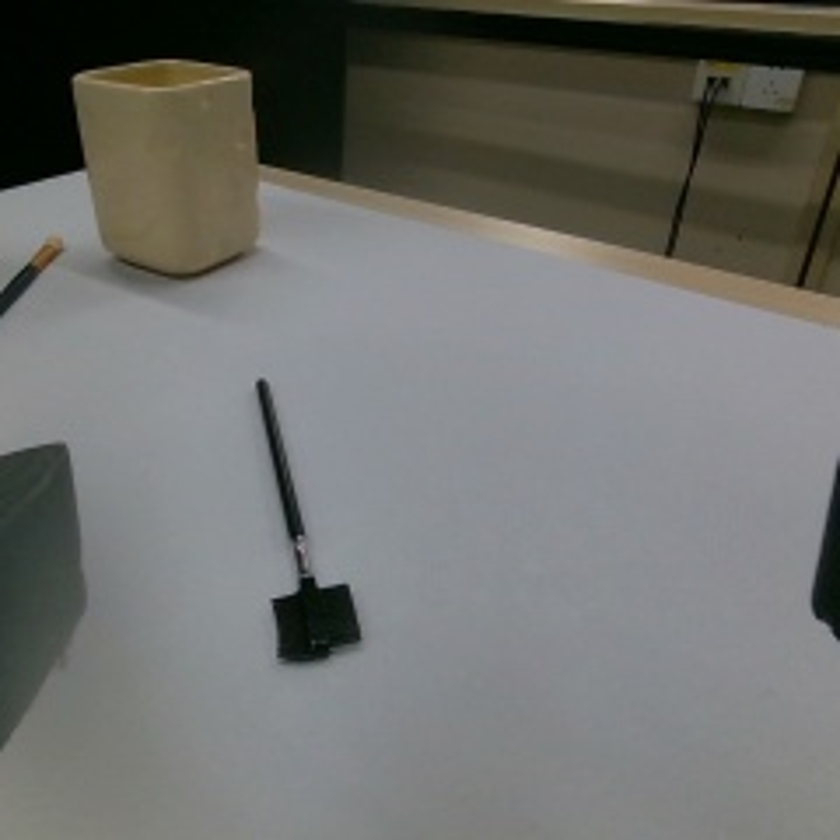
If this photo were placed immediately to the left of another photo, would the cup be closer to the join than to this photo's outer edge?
no
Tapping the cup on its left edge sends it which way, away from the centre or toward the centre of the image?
toward the centre
